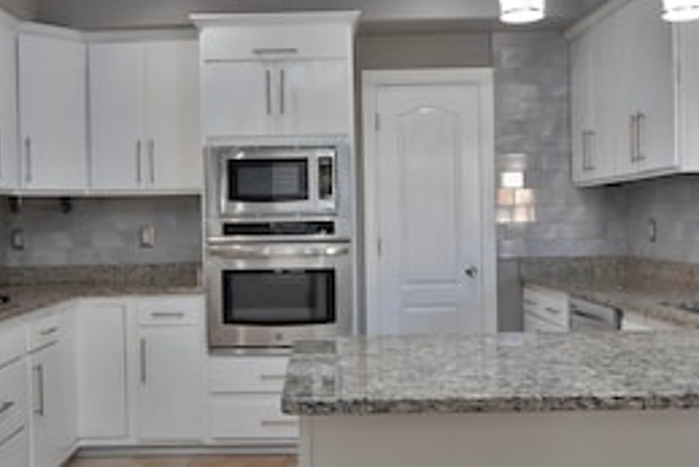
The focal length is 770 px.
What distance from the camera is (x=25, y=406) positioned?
10.2ft

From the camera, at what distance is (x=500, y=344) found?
190 centimetres

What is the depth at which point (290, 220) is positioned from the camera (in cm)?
385

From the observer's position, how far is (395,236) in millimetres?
4429

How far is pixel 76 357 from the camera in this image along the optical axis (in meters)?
3.76

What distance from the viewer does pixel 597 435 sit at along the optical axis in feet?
5.28

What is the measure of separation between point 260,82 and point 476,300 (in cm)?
173

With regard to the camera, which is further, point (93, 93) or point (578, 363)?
point (93, 93)

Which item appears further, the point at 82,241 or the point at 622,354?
the point at 82,241

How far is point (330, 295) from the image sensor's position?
3873mm

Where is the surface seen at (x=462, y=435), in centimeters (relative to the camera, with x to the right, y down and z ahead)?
(23, 42, 160)

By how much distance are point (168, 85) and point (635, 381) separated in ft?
10.3

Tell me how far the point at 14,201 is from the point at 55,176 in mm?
563

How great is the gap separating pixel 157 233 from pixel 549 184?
222 cm

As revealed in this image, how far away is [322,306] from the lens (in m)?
3.87

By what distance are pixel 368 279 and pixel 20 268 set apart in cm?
196

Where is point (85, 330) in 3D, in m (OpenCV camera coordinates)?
(-1.34, 0.49, 3.80)

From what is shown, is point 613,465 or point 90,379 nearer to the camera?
point 613,465

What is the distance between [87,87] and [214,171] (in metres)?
0.84

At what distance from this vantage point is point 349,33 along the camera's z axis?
386 cm

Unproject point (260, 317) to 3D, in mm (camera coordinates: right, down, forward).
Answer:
(-460, 424, 3868)
